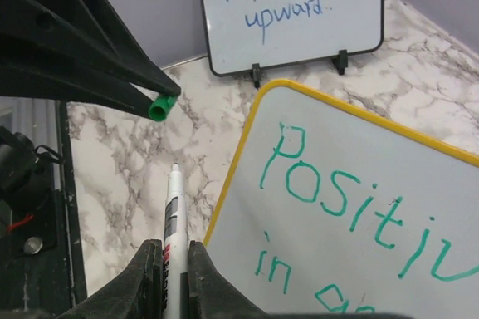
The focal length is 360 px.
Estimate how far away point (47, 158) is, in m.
0.610
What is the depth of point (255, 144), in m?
0.325
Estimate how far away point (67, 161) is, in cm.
63.2
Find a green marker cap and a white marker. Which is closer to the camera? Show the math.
Green marker cap: pixel (162, 105), depth ≈ 20.7 cm
White marker: pixel (173, 199), depth ≈ 16.9 cm
Depths: 16.9 < 20.7
Closer to the camera: white marker
